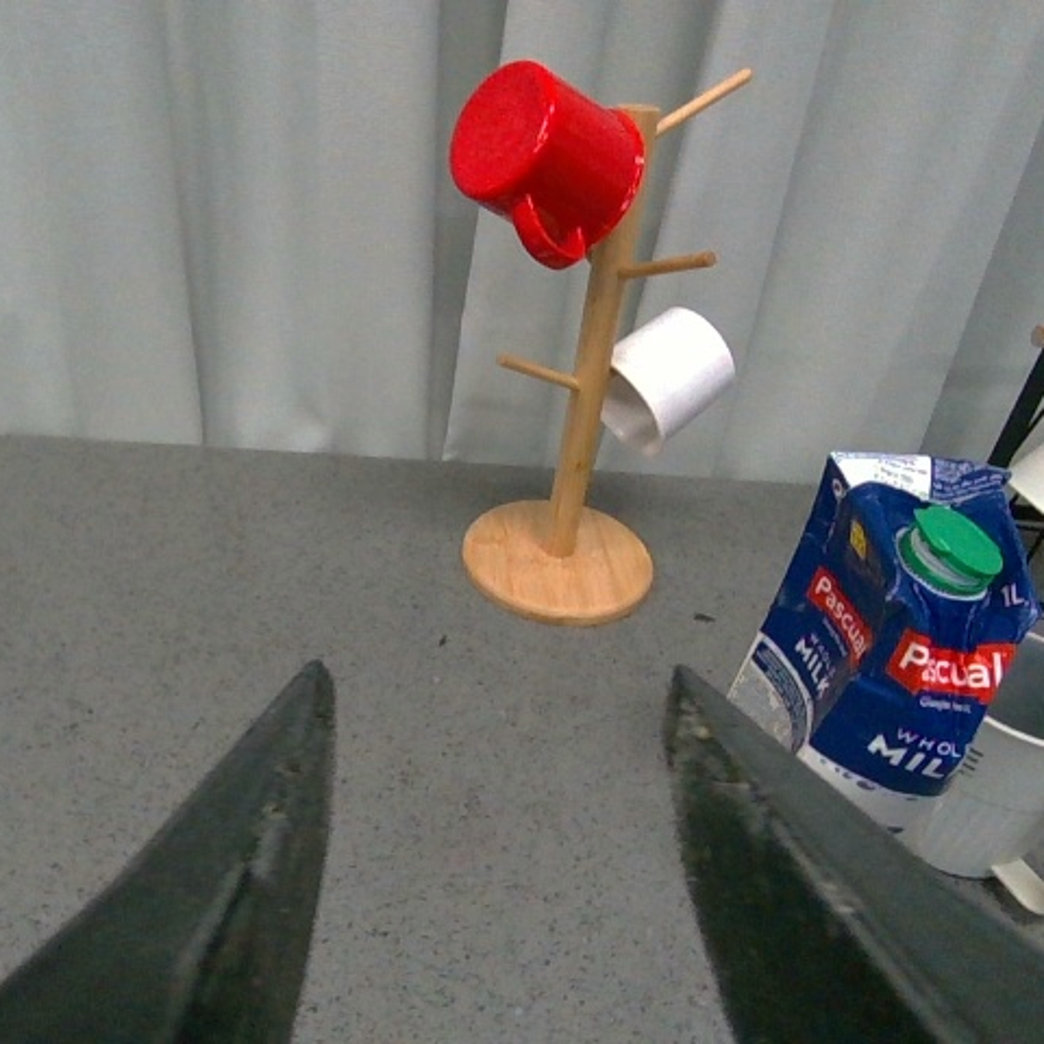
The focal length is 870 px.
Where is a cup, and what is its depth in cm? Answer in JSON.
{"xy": [551, 162], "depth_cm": 39.3}
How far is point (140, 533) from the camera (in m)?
0.609
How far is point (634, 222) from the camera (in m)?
0.462
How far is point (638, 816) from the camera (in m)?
0.431
